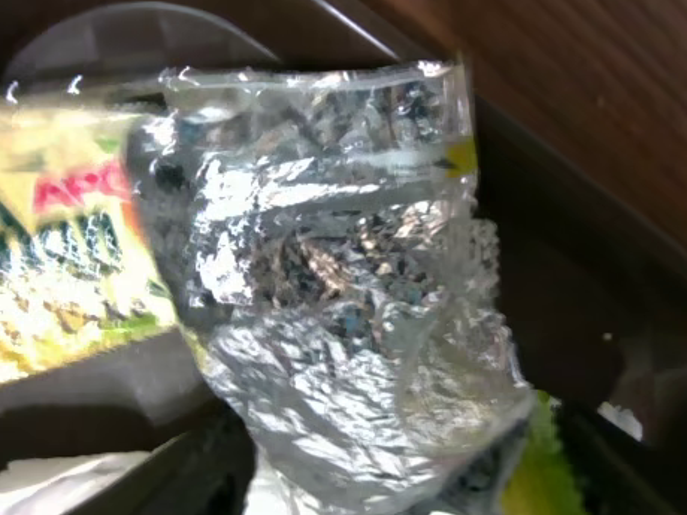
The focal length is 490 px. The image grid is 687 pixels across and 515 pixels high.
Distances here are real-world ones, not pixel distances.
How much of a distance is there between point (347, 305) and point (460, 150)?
0.116ft

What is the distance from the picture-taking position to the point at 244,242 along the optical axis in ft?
0.264

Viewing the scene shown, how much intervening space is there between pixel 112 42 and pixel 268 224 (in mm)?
54

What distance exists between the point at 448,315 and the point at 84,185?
0.215 ft

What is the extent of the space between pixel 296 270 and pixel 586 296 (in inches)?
3.06

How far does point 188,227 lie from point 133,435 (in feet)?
0.193

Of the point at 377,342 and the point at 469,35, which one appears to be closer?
the point at 377,342

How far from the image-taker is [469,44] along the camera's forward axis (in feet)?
0.355

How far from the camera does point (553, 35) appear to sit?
10.9cm

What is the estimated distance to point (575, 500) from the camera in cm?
7.6

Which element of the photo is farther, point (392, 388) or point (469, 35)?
point (469, 35)

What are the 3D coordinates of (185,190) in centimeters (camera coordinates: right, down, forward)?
(-2.5, -1.1, 8.1)

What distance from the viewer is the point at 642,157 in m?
0.115

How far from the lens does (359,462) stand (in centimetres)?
7.8

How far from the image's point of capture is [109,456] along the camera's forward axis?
0.103m

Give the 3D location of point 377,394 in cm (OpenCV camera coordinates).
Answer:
(0.5, 2.2, 7.6)

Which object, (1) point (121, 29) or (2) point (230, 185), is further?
(1) point (121, 29)

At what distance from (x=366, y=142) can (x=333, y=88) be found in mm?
11

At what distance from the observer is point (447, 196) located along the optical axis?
0.084 metres

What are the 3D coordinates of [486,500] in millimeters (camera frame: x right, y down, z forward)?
(24, 41, 80)

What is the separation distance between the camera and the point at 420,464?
0.077 metres
